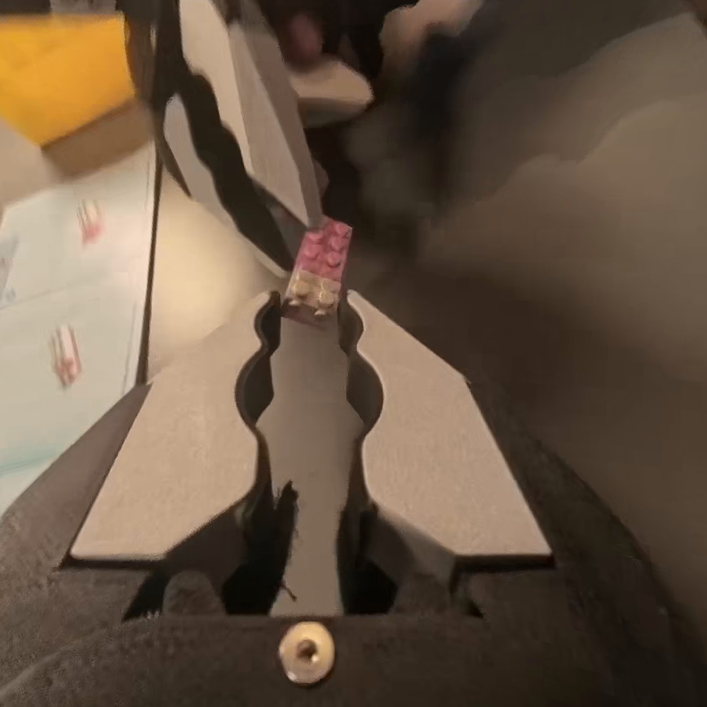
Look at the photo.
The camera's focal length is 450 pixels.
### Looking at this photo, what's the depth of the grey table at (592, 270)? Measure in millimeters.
171 mm

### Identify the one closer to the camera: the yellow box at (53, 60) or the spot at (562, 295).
the spot at (562, 295)

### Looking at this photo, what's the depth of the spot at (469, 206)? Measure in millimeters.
197 mm

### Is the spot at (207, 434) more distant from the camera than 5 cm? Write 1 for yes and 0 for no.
1

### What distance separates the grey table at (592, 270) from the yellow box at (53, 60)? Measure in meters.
0.337 m

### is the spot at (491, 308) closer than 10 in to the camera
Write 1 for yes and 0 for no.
1

